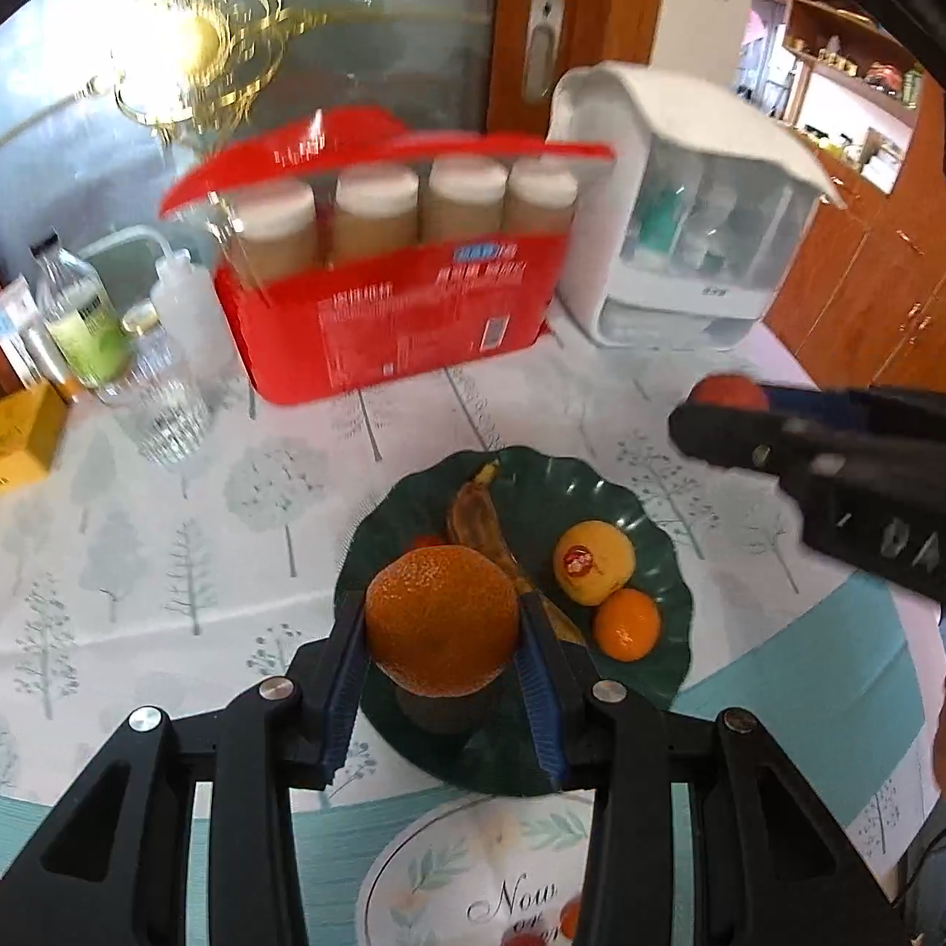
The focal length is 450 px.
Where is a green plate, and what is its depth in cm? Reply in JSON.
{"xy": [541, 494], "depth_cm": 32.8}
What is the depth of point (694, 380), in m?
0.42
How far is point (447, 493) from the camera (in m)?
0.32
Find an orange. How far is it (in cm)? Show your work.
Pixel: (439, 609)
Endpoints: (366, 623), (518, 618)
Span in pixels = sqrt((518 - 366)^2 + (623 - 618)^2) = 152 px
Physical span ≈ 3.7 cm
Depth = focal length * physical span / span in pixels = 450 * 3.7 / 152 = 11.0 cm
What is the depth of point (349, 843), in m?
0.21
